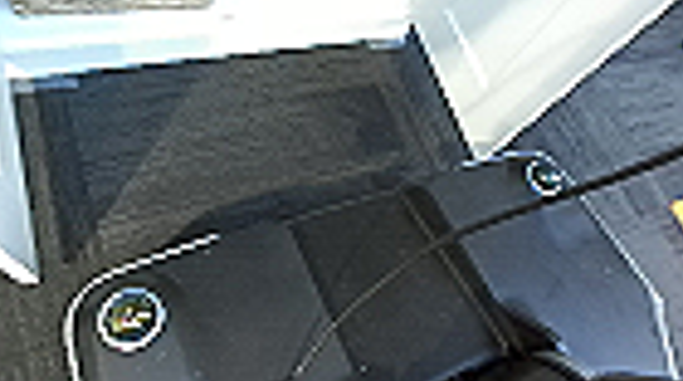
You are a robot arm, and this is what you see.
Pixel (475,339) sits 0.493 metres from the camera.
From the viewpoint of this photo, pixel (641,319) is 0.538 metres away.
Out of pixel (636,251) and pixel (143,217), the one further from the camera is pixel (636,251).
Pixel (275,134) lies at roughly 0.838 metres from the camera.
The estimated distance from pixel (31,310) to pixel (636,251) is 1.197 metres.
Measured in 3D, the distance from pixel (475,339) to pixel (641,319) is 0.231 metres.
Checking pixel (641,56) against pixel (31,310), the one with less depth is pixel (31,310).
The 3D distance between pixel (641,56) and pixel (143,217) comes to 1.429 metres.
